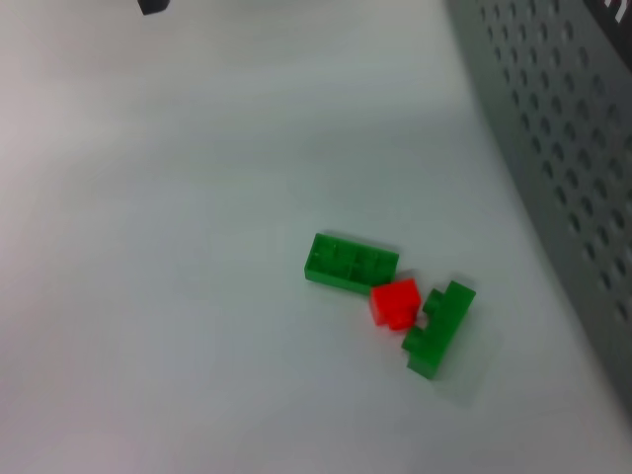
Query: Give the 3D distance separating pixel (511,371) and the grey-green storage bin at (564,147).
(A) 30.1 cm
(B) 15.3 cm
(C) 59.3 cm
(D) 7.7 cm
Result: (D) 7.7 cm
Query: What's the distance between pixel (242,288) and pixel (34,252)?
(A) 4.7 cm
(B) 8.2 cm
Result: (B) 8.2 cm
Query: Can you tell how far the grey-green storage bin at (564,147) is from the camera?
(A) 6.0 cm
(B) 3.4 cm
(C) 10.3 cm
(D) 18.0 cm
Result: (D) 18.0 cm
